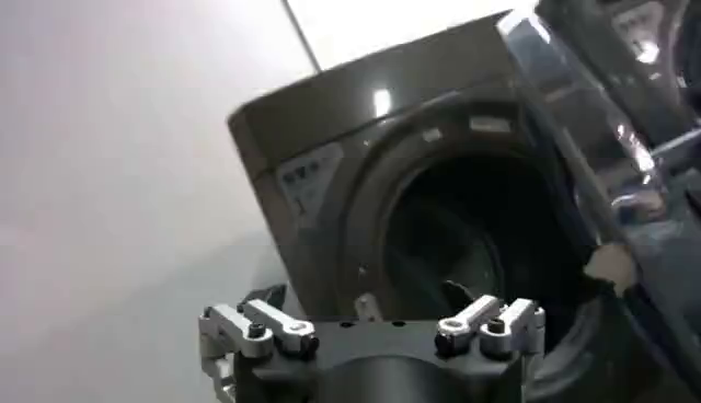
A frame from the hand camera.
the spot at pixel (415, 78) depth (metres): 0.70
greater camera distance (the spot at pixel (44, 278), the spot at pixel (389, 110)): spot at pixel (44, 278)
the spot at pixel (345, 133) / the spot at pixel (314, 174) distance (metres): 0.09
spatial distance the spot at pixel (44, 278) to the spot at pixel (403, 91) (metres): 1.17
